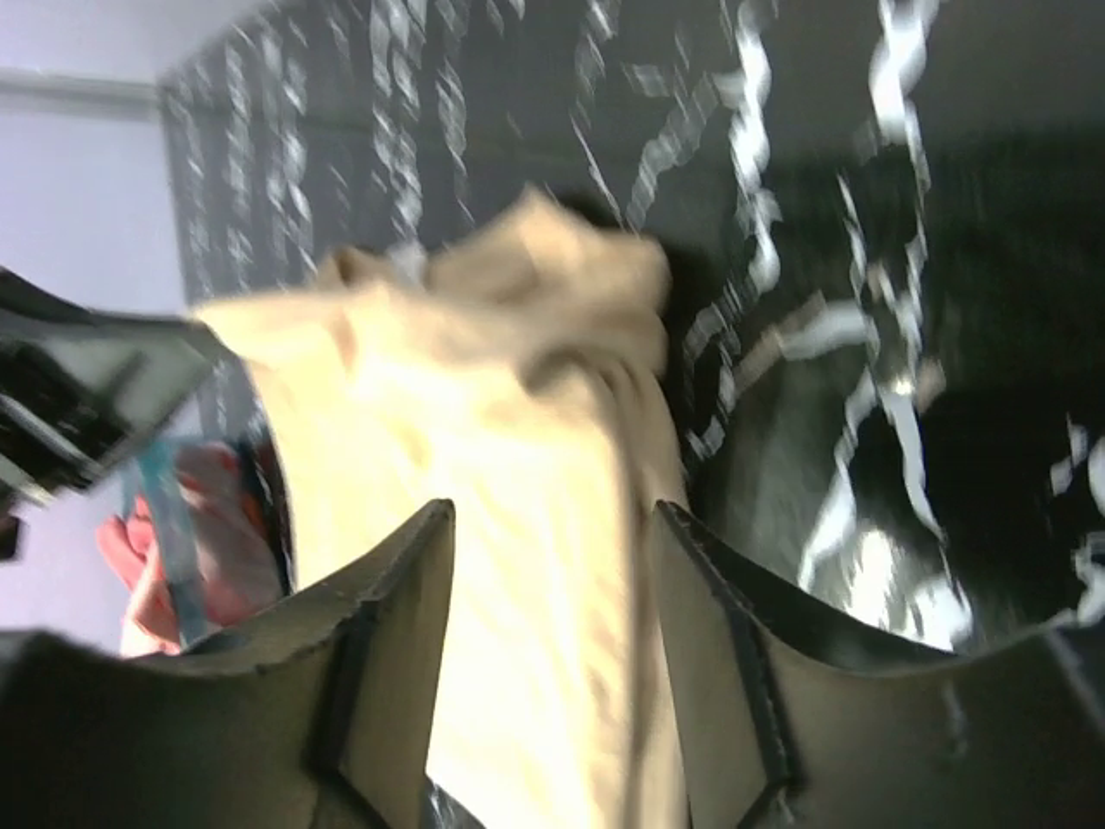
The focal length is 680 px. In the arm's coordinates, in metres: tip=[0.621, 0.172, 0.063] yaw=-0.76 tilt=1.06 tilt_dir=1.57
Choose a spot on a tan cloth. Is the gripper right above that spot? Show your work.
Tan cloth: pixel (496, 389)
Spot straight below the gripper: (701, 471)
Error right in the image ~ -0.034 m
Error up in the image ~ 0.023 m
Image right, in the arm's axes = (cos(yaw), sin(yaw)) = (cos(-0.76), sin(-0.76)) = (0.725, -0.689)
Image up, in the arm's axes = (-sin(yaw), cos(yaw)) = (0.689, 0.725)
Move = error right * image right + error up * image up = -0.034 * (0.725, -0.689) + 0.023 * (0.689, 0.725) = (-0.009, 0.040) m
Goal = tip + move = (0.621, 0.172) + (-0.009, 0.040) = (0.612, 0.212) m
Distance to move = sqrt((-0.009)**2 + 0.040**2) = 0.041 m
Lined up (within 0.02 m)? 0.041 >= 0.02, so no
